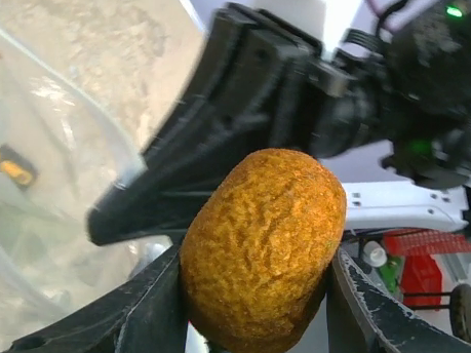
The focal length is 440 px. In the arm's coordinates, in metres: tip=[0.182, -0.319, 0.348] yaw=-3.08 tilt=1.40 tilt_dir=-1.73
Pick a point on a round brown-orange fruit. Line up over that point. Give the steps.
Round brown-orange fruit: at (265, 230)
Where the gripper would land: (260, 254)
Error right in the picture ≈ -0.022 m
Error up in the picture ≈ -0.003 m
Picture right, in the arm's axes = (cos(yaw), sin(yaw)) = (cos(-3.08), sin(-3.08)) = (-0.998, -0.062)
Picture up, in the arm's axes = (-sin(yaw), cos(yaw)) = (0.062, -0.998)
Move = error right * picture right + error up * picture up = -0.022 * (-0.998, -0.062) + (-0.003) * (0.062, -0.998) = (0.022, 0.004) m
Goal = tip + move = (0.182, -0.319) + (0.022, 0.004) = (0.204, -0.315) m
Distance to move = sqrt(0.022^2 + 0.004^2) = 0.022 m
Lined up already (within 0.02 m)? 0.022 >= 0.02, so no
